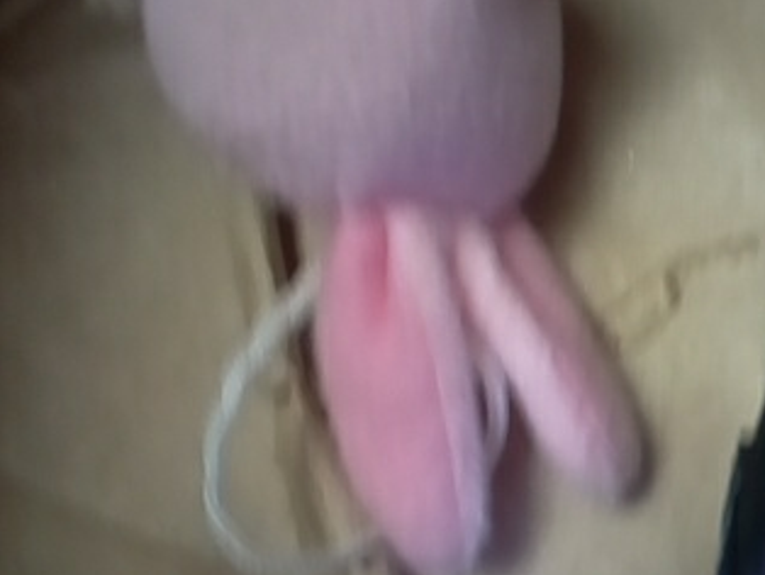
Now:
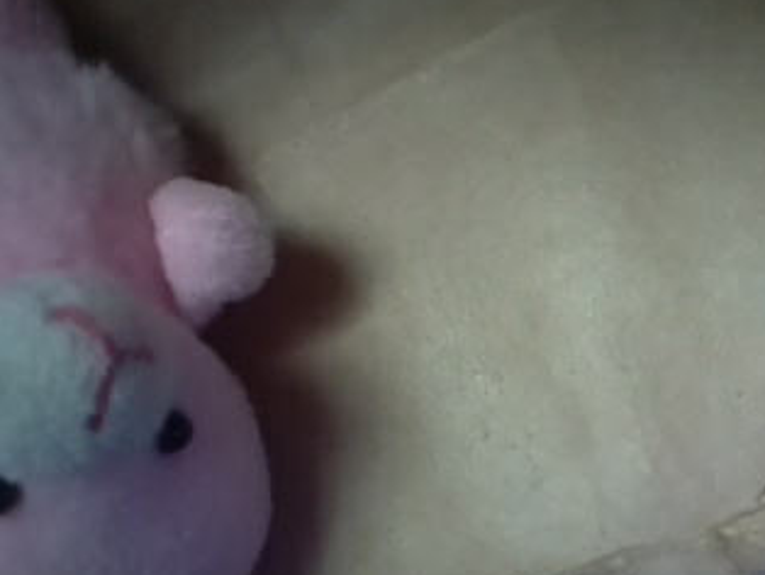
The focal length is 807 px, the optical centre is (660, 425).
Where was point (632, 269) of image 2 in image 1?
out of view
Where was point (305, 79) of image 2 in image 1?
out of view
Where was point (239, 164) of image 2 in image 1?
out of view
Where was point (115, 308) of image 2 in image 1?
out of view
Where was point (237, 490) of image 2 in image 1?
[552, 52]
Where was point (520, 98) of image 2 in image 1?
out of view
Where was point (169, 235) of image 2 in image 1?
out of view
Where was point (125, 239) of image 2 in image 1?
out of view
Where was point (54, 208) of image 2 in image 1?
out of view
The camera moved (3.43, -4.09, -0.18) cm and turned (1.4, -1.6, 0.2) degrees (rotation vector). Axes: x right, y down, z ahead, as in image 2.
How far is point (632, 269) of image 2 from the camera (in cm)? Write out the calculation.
In image 1: out of view, so can't triangulate
Estimated depth ≈ 9.1 cm
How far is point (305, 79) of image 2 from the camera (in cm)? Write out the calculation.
In image 1: out of view, so can't triangulate
Estimated depth ≈ 9.5 cm
